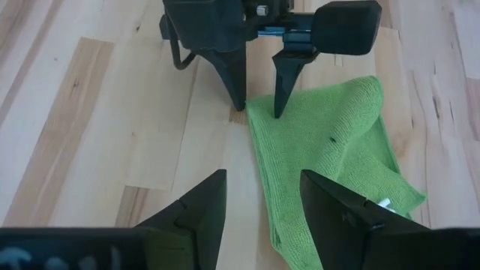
the cloth at pixel (329, 157) horizontal offset from tool tip:
right 77 millimetres
distance from camera to the cloth at pixel (329, 157):
241 millimetres
